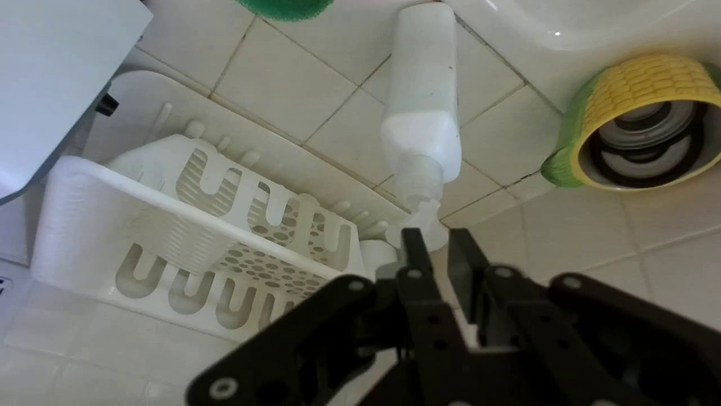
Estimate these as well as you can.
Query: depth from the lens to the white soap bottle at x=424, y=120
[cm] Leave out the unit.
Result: 25.2
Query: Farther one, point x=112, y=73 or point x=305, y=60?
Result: point x=305, y=60
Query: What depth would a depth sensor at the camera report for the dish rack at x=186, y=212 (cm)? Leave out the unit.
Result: 39.1
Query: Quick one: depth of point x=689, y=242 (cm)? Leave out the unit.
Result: 34.7
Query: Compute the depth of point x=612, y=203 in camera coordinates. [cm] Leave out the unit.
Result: 41.6
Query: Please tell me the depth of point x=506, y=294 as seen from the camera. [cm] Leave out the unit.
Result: 11.4
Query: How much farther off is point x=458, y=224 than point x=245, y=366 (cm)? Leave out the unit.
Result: 48.6
